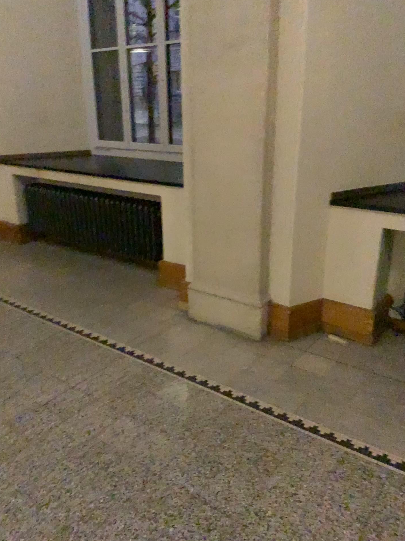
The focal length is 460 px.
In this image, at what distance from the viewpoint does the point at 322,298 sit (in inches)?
120

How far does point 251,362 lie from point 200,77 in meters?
1.78

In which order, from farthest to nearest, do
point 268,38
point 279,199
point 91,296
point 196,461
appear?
point 91,296, point 279,199, point 268,38, point 196,461

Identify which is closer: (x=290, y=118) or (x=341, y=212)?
(x=290, y=118)

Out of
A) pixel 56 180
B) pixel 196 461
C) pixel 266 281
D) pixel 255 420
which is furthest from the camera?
pixel 56 180

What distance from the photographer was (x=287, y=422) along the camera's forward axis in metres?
2.25

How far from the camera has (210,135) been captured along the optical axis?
2.84 m

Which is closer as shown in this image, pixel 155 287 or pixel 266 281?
pixel 266 281

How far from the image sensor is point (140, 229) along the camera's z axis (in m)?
4.08

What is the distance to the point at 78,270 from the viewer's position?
4252mm

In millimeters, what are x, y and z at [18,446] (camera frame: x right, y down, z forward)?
(-848, 807, 2109)

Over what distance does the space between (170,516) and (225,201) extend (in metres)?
1.81

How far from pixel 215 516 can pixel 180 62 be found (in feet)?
8.57

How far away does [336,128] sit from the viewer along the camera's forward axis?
2745 millimetres

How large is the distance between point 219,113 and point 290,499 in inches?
82.3

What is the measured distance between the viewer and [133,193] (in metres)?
3.93

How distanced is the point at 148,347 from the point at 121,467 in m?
1.03

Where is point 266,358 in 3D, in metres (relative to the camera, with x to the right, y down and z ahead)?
(0.39, 0.54, 2.82)

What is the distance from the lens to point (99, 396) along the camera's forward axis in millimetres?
2459

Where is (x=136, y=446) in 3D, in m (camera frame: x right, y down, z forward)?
(-0.31, 0.80, 2.10)

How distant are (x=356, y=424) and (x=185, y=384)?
92 cm

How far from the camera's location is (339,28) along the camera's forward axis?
253 centimetres

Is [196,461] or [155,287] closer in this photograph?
[196,461]
